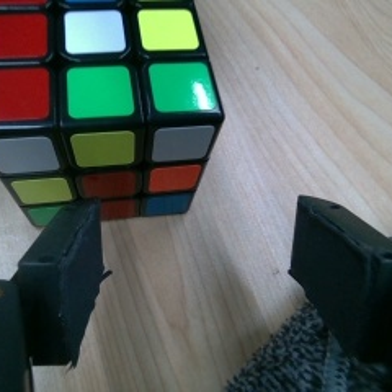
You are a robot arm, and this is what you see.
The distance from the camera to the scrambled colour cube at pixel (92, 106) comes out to 2.9 in.
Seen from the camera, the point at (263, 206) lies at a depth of 5.4 in.
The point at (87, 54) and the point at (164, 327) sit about 3.3 in from each other.
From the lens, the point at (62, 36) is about 3.1 in away.
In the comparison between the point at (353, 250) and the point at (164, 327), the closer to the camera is the point at (353, 250).
